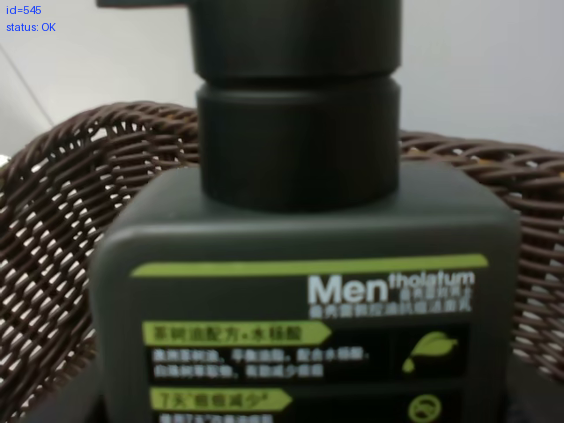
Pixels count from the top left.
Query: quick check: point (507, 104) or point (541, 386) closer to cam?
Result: point (541, 386)
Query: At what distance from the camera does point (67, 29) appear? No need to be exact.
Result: 57 centimetres
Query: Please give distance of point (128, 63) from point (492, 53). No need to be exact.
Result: 37 centimetres
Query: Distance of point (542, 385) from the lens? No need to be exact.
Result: 10 centimetres
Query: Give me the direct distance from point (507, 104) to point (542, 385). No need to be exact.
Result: 38 centimetres
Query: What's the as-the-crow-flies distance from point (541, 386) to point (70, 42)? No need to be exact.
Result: 60 centimetres
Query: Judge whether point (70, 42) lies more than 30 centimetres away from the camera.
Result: yes
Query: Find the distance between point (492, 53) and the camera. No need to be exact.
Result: 42 centimetres
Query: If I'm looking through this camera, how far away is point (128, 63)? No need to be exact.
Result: 58 centimetres
